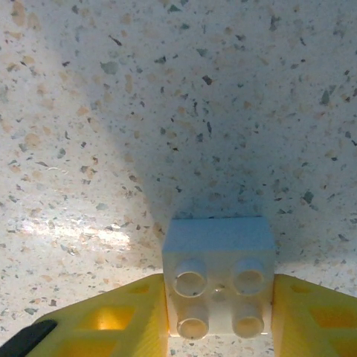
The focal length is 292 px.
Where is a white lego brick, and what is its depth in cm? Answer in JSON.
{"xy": [219, 249], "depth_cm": 8.1}
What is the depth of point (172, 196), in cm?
9.4
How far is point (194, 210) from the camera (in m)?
0.096
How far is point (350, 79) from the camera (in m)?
0.083
